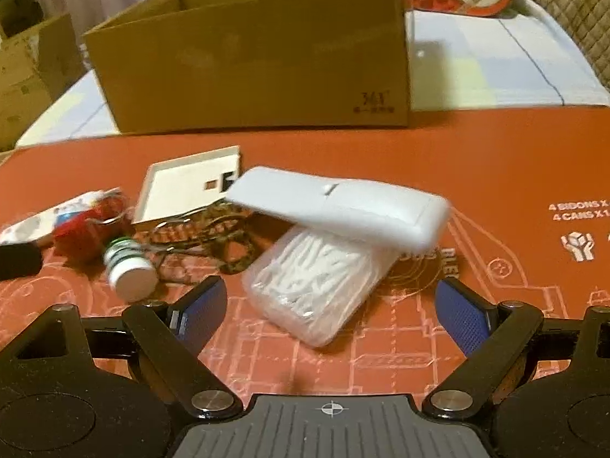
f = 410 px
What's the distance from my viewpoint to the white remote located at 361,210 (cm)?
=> 21.4
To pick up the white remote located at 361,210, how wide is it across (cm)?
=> 3.2
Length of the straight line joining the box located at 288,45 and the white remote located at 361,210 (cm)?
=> 18.3
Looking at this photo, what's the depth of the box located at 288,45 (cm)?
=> 33.0
